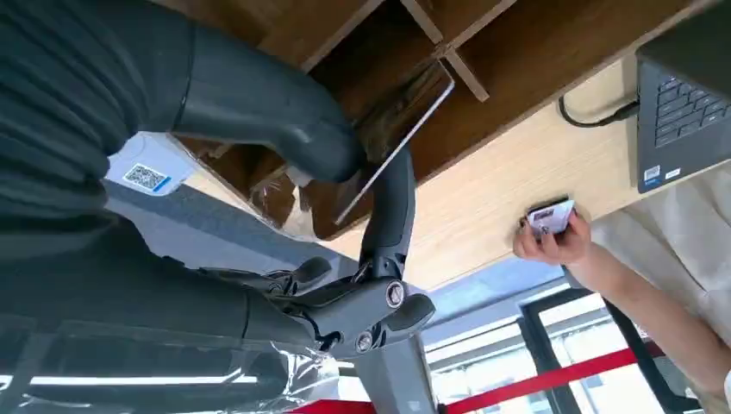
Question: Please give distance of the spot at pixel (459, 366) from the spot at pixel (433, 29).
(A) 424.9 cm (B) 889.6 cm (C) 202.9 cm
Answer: A

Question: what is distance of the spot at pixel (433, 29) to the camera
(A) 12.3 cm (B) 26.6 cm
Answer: A

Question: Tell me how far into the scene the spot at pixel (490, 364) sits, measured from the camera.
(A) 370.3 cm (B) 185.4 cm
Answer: A

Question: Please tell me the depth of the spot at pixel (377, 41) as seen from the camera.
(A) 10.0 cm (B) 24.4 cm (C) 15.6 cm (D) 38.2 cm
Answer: C

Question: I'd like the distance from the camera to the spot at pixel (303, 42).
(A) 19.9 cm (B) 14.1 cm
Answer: B

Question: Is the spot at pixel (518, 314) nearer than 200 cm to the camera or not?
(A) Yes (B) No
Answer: B

